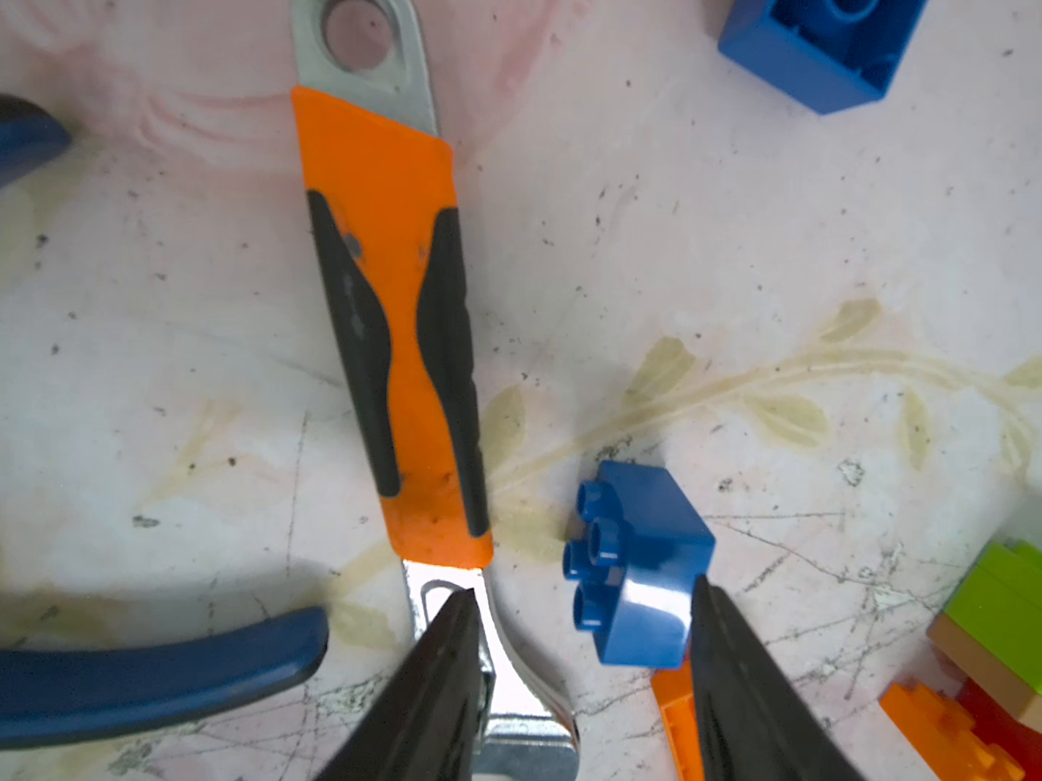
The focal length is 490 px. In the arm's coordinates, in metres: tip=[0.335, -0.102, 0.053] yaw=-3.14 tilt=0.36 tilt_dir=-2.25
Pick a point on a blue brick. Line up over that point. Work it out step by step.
Blue brick: pixel (656, 543)
Going straight down, the gripper lands at: (553, 513)
Offset right in the picture ≈ 0.017 m
Offset up in the picture ≈ 0.008 m (measured parallel to the ground, though from here the point appears below the landing spot)
Picture right, in the arm's axes = (cos(yaw), sin(yaw)) = (cos(-3.14), sin(-3.14)) = (-1.000, -0.002)
Picture up, in the arm's axes = (-sin(yaw), cos(yaw)) = (0.002, -1.000)
Move = offset right × picture right + offset up × picture up = 0.017 × (-1.000, -0.002) + 0.008 × (0.002, -1.000) = (-0.017, -0.008) m
Target = tip + move = (0.335, -0.102) + (-0.017, -0.008) = (0.318, -0.110) m
Length of the move = √((-0.017)² + (-0.008)²) = 0.019 m
Lined up before the move (within 0.02 m)? 0.019 < 0.02, so yes
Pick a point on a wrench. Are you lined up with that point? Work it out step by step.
Wrench: pixel (387, 294)
Going straight down, the gripper lands at: (553, 513)
Offset right in the picture ≈ -0.036 m
Offset up in the picture ≈ 0.057 m
Picture right, in the arm's axes = (cos(yaw), sin(yaw)) = (cos(-3.14), sin(-3.14)) = (-1.000, -0.002)
Picture up, in the arm's axes = (-sin(yaw), cos(yaw)) = (0.002, -1.000)
Move = offset right × picture right + offset up × picture up = -0.036 × (-1.000, -0.002) + 0.057 × (0.002, -1.000) = (0.036, -0.057) m
Target = tip + move = (0.335, -0.102) + (0.036, -0.057) = (0.371, -0.159) m
Length of the move = √(0.036² + (-0.057)²) = 0.067 m
Lined up (within 0.02 m)? 0.067 ≥ 0.02, so no
